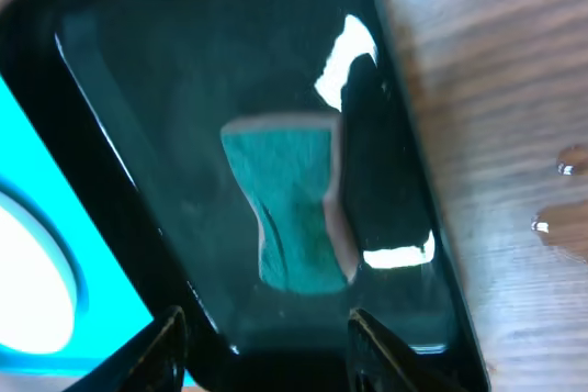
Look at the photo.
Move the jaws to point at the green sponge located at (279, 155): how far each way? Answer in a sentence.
It needs 0.7cm right and 1.7cm up.
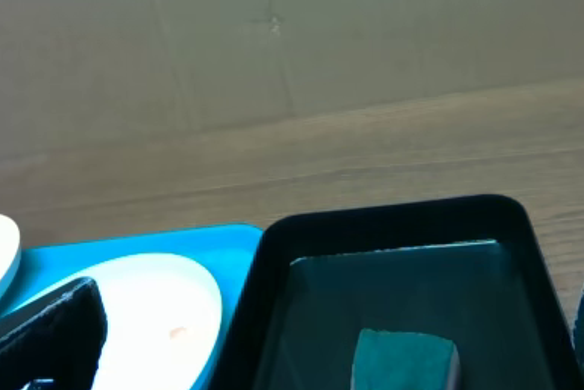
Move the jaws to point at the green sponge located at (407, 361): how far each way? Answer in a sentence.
It needs 3.6cm right and 14.8cm down.
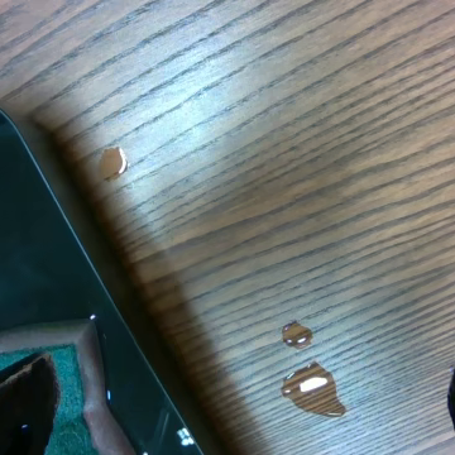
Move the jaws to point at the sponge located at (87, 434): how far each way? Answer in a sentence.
It needs 7.9cm left and 10.0cm down.
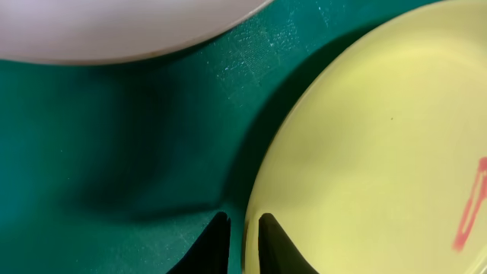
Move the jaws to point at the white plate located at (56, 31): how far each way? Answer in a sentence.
It needs 5.5cm left and 6.9cm up.
